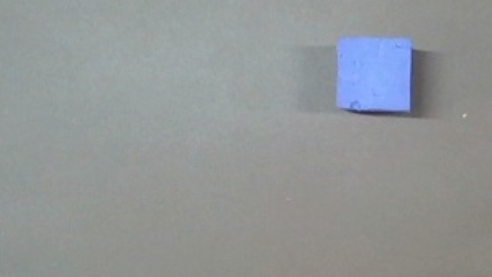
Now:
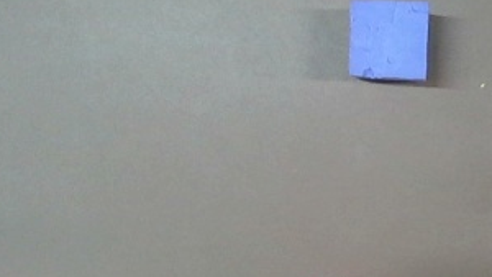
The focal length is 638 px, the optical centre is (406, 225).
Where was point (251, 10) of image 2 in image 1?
[245, 48]
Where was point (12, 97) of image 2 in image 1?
[17, 132]
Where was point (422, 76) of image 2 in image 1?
[406, 107]
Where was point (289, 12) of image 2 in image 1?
[280, 49]
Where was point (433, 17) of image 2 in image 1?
[416, 52]
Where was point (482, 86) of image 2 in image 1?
[465, 115]
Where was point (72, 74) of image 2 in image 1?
[75, 110]
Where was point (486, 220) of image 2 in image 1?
[471, 243]
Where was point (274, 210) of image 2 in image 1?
[268, 237]
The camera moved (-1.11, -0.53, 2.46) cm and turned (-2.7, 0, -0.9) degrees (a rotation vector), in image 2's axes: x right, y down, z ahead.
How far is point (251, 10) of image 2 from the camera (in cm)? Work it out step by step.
Same point in image 1: (245, 48)
Lens distortion: small
Without the rotation = (245, 48) rotated by (2.7, 0, 0.9) degrees = (246, 13)
Parallax in x = 246 − 251 = -5 px, too small to triangulate
Depth ≈ 54.7 cm
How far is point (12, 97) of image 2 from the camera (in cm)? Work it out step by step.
Same point in image 1: (17, 132)
Lens distortion: too large to triangulate
Depth ≈ 56.7 cm
